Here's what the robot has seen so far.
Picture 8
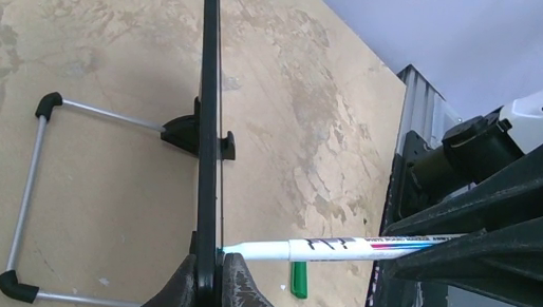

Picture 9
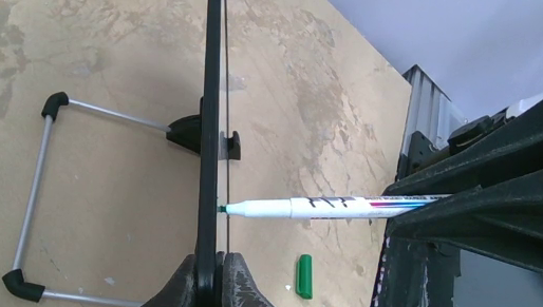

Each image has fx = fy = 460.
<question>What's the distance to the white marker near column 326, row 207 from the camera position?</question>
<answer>About 20.5 cm.</answer>
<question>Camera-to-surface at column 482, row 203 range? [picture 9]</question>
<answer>About 19.3 cm.</answer>
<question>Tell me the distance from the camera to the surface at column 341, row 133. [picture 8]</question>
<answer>About 60.0 cm.</answer>
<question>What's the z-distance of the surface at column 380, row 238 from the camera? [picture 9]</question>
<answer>About 52.8 cm.</answer>
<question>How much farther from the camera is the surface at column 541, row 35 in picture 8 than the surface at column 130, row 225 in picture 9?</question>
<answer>43.1 cm.</answer>
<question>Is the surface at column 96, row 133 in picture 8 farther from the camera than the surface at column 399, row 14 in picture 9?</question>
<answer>No.</answer>
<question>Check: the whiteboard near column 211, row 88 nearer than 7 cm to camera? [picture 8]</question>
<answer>No.</answer>
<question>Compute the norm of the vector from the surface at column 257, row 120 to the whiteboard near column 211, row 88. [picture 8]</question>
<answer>About 33.7 cm.</answer>
